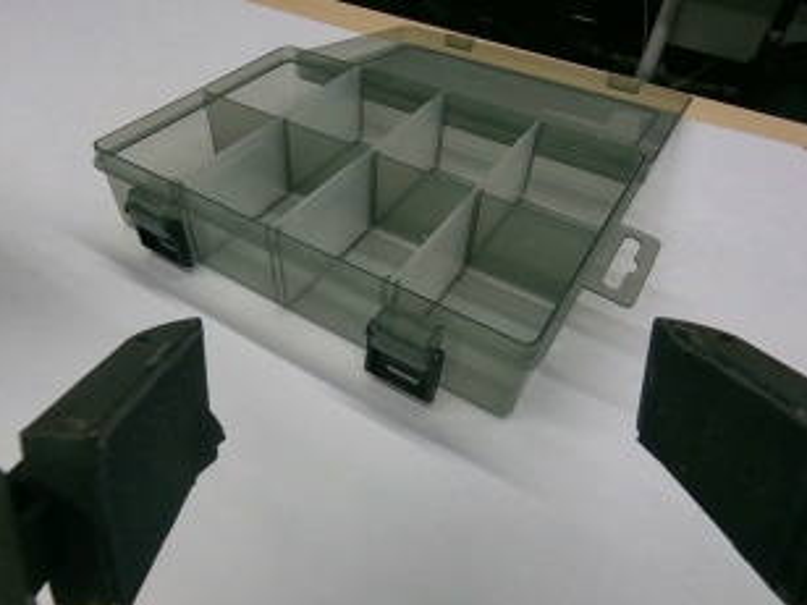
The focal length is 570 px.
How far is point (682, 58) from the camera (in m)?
1.628
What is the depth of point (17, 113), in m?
0.330
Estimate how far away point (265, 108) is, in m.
0.308
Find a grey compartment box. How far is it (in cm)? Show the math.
Pixel: (394, 179)
Edges: (111, 133), (649, 272)
Apparent size = √((649 - 111)² + (272 - 133)²) = 556 px
Real size ≈ 22.2 cm
Distance from the camera = focal length · real size / apparent size = 570 · 22.2 / 556 = 22.8 cm
